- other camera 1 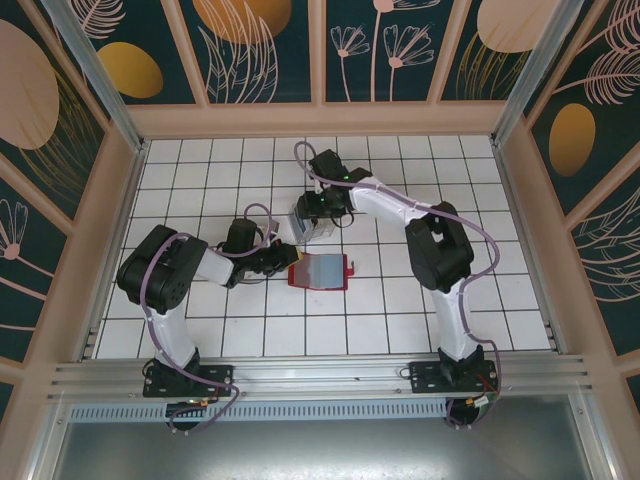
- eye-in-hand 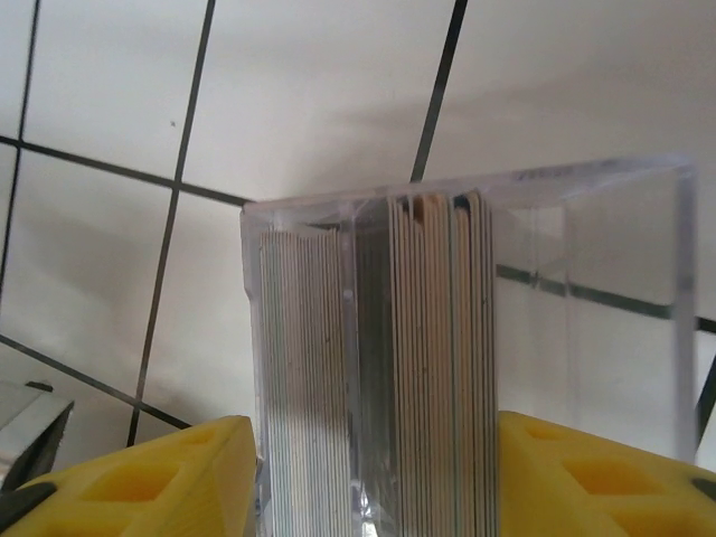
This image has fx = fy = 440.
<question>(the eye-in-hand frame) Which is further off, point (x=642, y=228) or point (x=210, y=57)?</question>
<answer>point (x=210, y=57)</answer>
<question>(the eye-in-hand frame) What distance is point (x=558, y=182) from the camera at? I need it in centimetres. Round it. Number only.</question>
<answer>14</answer>
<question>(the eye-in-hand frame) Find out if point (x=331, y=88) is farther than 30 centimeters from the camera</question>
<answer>Nope.</answer>
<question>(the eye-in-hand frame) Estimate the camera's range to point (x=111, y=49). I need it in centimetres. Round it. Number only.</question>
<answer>19</answer>
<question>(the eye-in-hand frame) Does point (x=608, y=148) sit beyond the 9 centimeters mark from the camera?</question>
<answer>Yep.</answer>
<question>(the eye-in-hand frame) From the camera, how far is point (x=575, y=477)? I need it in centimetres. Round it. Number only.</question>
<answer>7</answer>
